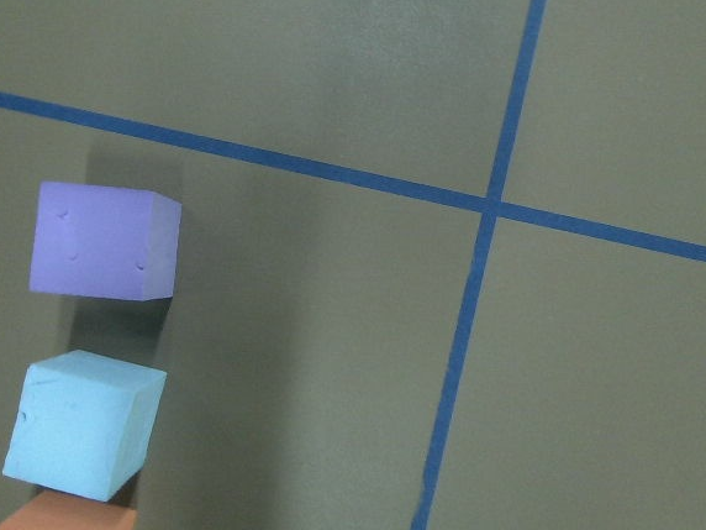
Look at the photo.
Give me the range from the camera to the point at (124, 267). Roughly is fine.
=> It's about 30 cm away.
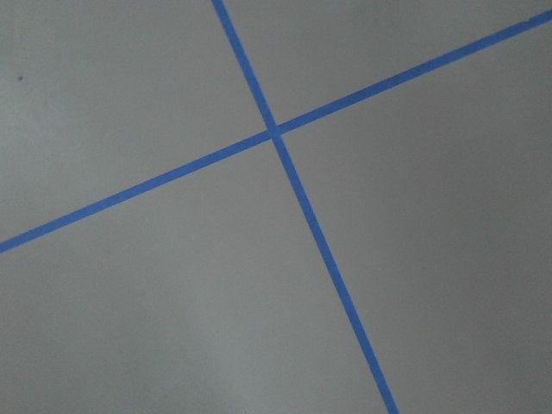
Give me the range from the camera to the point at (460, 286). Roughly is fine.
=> It's about 40 cm away.
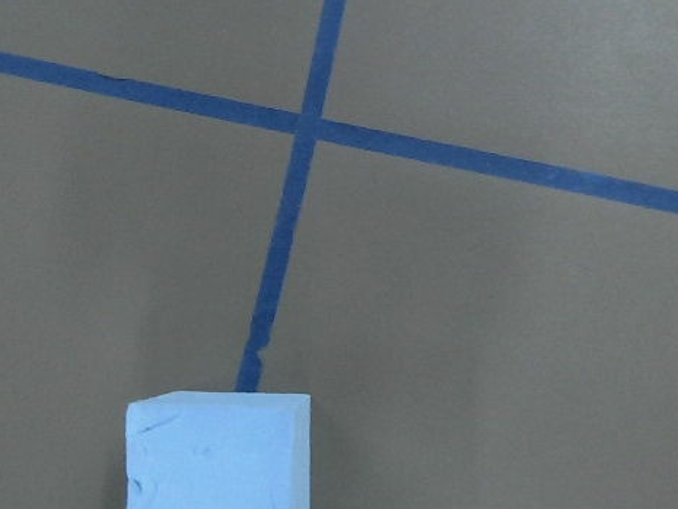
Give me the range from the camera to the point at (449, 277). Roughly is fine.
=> It's about 29 cm away.
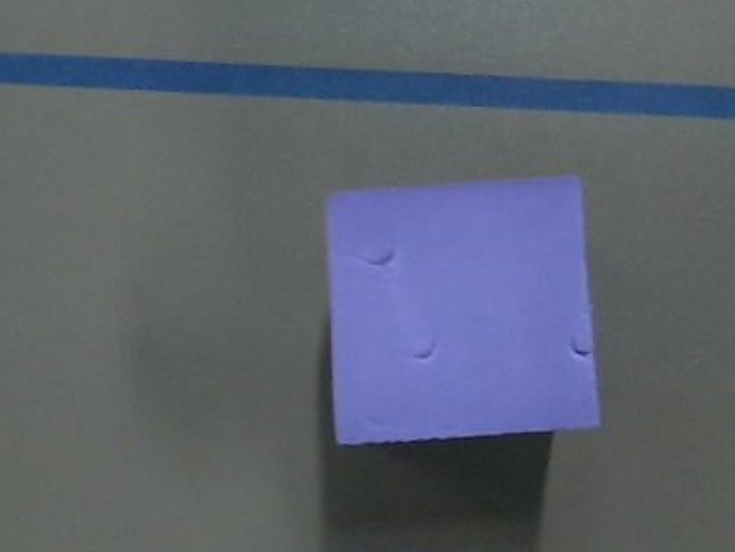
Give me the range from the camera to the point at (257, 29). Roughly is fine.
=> It's about 28 cm away.
